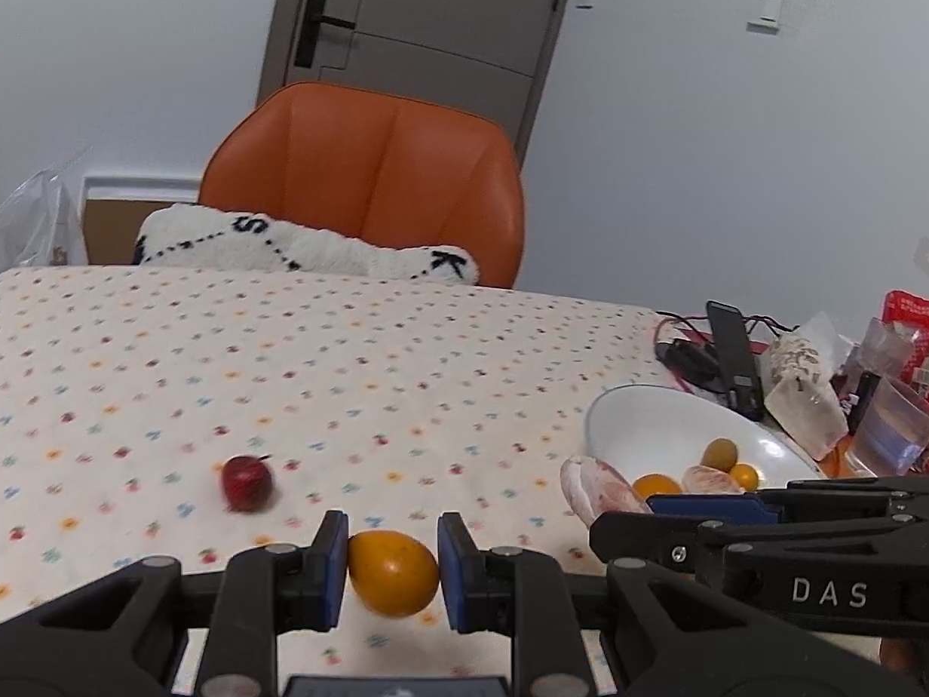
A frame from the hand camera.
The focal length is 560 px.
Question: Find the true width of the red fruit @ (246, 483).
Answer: 0.025 metres.

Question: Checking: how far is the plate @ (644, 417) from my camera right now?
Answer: 0.352 metres.

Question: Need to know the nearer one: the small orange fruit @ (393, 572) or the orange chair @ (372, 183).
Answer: The small orange fruit.

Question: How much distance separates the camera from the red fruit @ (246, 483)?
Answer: 0.244 metres.

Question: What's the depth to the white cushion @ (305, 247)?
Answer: 0.731 metres.

